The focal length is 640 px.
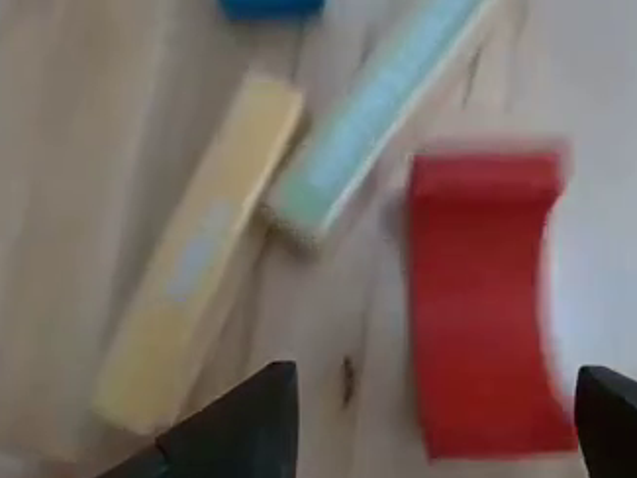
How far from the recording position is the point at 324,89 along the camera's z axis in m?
0.162

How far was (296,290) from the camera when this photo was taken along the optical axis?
0.153m

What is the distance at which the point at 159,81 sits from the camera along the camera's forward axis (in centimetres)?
16.6

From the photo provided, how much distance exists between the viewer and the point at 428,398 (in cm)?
13.0

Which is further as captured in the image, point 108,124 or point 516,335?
point 108,124

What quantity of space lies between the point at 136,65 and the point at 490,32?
90 mm

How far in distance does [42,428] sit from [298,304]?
0.066 m

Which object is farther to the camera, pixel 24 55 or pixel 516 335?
pixel 24 55

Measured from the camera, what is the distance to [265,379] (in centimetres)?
9.8

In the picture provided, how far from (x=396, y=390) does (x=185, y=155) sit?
77 mm

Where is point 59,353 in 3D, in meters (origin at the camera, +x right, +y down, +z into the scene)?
(-0.061, 0.027, 0.155)

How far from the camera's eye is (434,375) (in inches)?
5.15

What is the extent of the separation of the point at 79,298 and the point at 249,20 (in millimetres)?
81

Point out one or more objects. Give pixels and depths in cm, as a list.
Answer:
- red block [483,298]: 13.2 cm

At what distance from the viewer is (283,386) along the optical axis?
9.5 cm

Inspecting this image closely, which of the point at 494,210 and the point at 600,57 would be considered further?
the point at 600,57

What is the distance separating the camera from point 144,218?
0.160 metres

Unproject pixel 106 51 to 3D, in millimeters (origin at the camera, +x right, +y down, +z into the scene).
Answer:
(-52, -47, 169)
